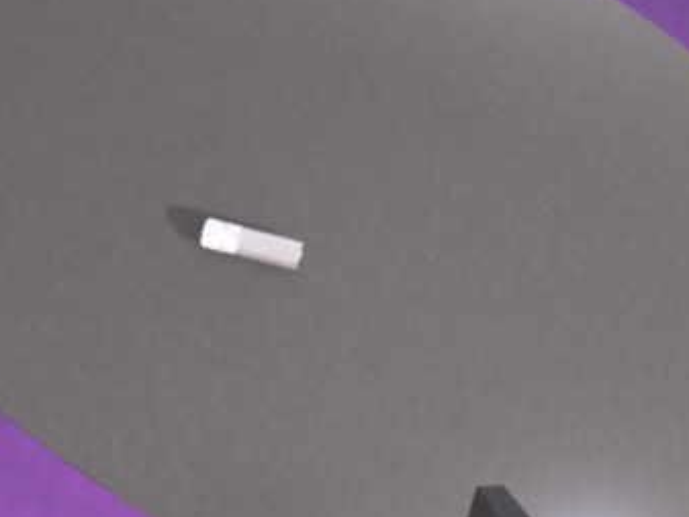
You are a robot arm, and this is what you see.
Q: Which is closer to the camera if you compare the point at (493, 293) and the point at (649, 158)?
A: point at (493, 293)
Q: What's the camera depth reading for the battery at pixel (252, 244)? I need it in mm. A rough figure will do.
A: 358
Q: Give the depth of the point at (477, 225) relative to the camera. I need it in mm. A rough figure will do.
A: 424
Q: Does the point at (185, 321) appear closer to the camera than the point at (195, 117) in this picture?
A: Yes.
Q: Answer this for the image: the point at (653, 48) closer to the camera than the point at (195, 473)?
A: No.
